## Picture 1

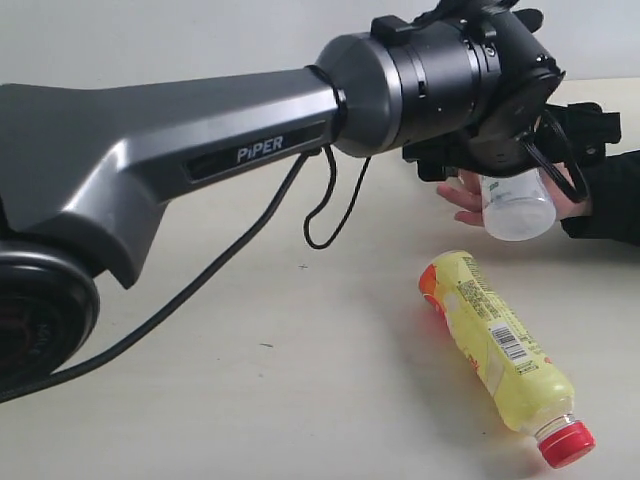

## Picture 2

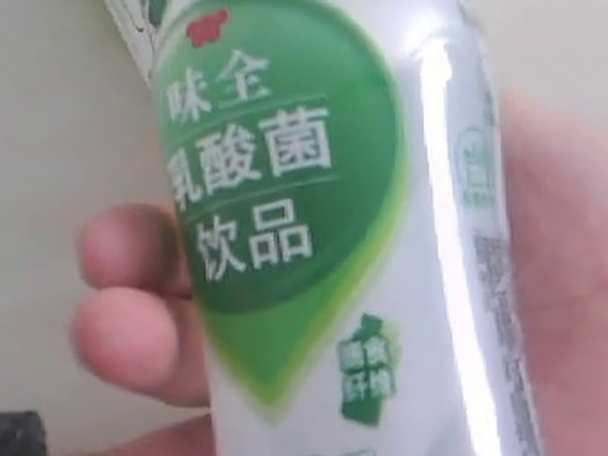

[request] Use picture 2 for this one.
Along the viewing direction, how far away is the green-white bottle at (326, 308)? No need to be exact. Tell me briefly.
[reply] Approximately 5 inches.
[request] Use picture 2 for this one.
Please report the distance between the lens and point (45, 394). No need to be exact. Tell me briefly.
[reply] Approximately 10 inches.
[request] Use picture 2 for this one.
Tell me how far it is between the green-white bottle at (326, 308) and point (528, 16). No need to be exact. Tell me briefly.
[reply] Around 10 inches, point to point.
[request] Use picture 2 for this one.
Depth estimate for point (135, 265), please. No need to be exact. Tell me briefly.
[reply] Roughly 6 inches.
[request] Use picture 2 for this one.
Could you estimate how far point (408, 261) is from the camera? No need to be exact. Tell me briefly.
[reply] Its depth is about 5 inches.
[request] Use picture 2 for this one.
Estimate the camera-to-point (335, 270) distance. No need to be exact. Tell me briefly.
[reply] Around 5 inches.
